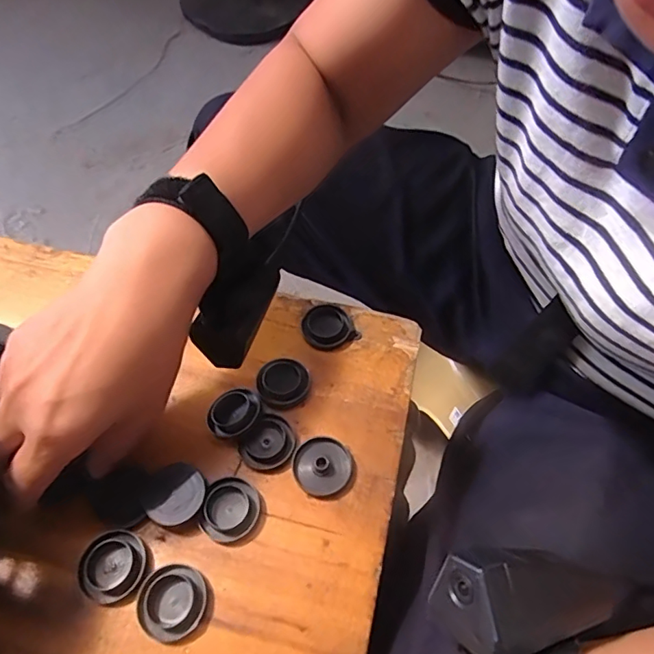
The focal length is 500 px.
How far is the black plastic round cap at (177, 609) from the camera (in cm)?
24.3
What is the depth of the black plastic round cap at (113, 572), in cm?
25.1
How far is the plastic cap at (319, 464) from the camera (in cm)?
28.0
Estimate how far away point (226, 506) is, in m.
0.261
